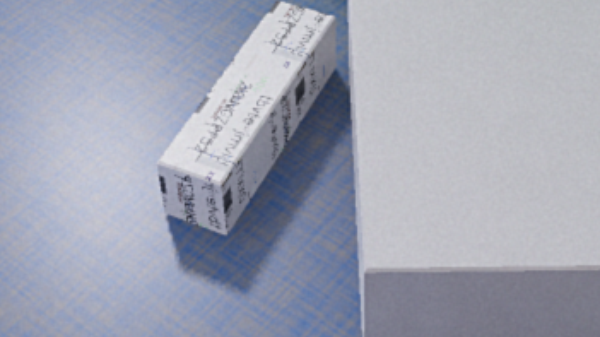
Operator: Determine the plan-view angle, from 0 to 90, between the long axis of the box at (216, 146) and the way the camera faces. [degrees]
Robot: 27
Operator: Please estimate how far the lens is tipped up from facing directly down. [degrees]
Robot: 42
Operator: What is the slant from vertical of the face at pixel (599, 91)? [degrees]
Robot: 90
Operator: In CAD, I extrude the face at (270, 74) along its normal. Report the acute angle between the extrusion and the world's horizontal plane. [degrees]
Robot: 90
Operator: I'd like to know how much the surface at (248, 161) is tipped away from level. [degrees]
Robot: 89
